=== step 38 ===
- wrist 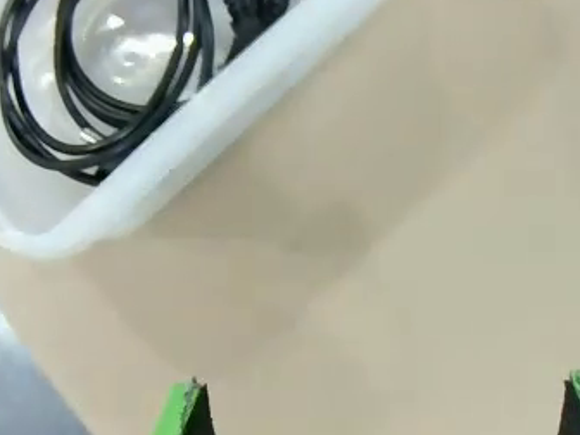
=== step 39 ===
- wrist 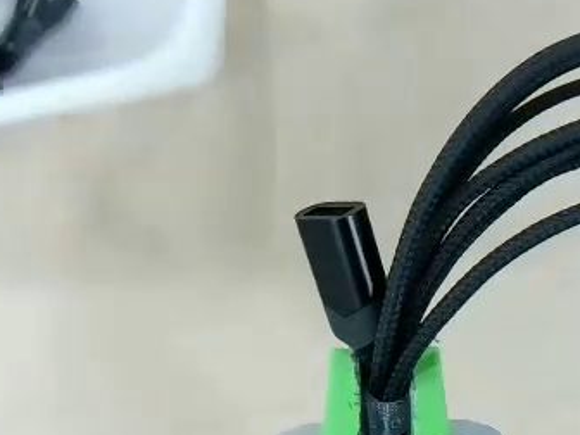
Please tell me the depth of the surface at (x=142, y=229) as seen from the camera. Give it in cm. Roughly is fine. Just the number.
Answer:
38
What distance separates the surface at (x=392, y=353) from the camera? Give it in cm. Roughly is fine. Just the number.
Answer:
13
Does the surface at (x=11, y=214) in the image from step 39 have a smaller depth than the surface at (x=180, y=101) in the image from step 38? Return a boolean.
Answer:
False
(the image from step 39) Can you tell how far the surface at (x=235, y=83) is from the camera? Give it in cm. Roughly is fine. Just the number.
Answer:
37
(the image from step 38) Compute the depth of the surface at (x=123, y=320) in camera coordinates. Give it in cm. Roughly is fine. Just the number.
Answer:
39
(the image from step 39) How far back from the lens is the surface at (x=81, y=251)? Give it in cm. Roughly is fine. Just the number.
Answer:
38
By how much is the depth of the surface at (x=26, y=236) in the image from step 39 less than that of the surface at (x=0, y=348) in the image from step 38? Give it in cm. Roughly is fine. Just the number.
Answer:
99
